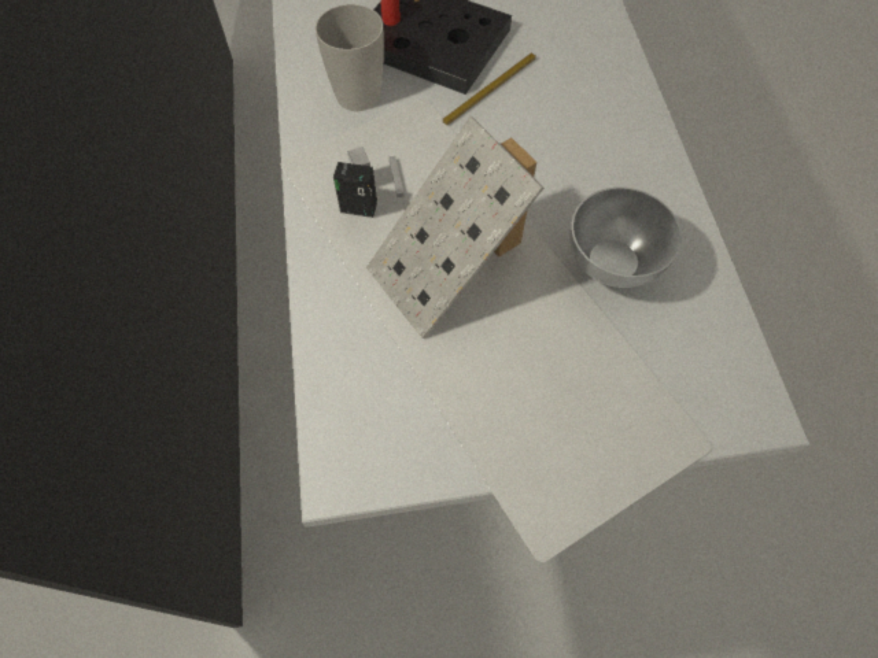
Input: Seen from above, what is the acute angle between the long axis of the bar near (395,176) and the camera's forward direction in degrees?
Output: 12
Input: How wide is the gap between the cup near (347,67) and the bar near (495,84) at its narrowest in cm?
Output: 10
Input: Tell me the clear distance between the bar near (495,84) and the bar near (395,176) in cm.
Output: 10
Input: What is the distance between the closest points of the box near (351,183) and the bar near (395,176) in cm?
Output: 3
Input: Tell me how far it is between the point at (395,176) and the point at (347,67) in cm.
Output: 16
